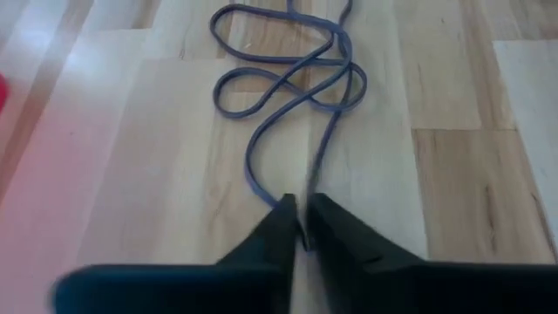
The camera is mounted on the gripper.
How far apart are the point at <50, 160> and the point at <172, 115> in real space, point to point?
2.4 in
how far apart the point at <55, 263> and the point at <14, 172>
2.0 in
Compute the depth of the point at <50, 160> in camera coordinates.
5.1 in
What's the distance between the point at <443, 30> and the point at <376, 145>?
2.9 in
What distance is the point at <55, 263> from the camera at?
4.4 in
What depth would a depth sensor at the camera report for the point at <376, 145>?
4.7 in
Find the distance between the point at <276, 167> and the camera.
4.7 in
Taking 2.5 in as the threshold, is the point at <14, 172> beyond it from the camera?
Yes
